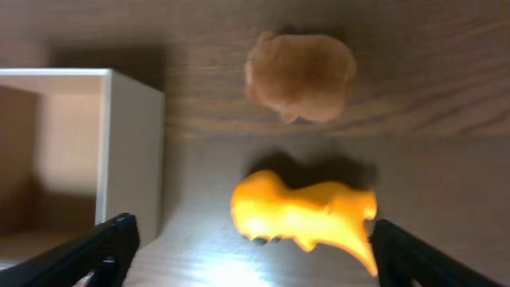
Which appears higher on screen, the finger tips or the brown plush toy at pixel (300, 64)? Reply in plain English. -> The brown plush toy at pixel (300, 64) is higher in the camera image.
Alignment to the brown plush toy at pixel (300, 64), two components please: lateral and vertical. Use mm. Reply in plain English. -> 41 mm to the right and 38 mm up, then it's aligned.
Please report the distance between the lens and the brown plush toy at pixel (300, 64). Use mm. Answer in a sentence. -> The brown plush toy at pixel (300, 64) sits about 231 mm away.
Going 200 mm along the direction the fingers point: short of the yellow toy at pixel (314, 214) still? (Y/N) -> N
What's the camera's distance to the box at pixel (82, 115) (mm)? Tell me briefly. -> That's 340 mm.
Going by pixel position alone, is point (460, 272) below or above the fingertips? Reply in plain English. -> Point (460, 272) appears below the fingertips in the photo.
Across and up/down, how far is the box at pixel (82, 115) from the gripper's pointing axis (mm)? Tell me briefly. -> It's 228 mm to the left and 38 mm down.
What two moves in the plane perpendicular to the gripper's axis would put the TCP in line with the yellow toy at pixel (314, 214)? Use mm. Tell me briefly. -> Shift 55 mm to the right and 85 mm down.
